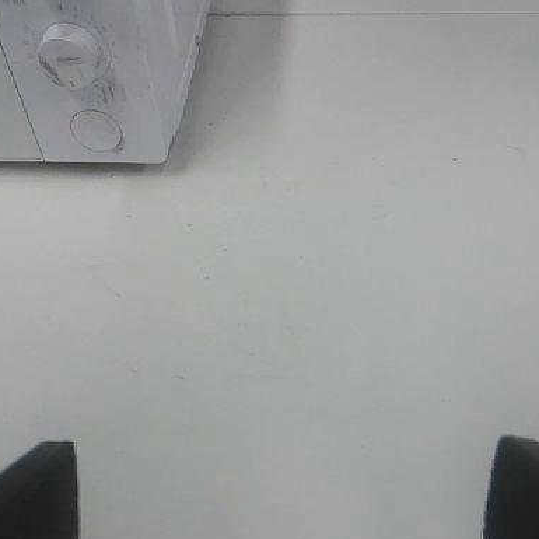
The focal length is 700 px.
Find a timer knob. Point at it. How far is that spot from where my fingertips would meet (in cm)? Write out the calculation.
Where the fingertips would meet: at (283, 490), depth ≈ 12.0 cm
Timer knob: at (69, 51), depth ≈ 43.7 cm
Forward = object depth − fingertip depth = 43.7 − 12.0 = 31.7 cm
Right of the fingertips ≈ -13.2 cm
Down from the fingertips ≈ -19.1 cm
Distance = √(forward² + right² + down²) = √(31.7² + (-13.2)² + (-19.1)²) = 39.3 cm
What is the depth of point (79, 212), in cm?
51.7
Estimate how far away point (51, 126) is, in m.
0.503
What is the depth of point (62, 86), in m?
0.456
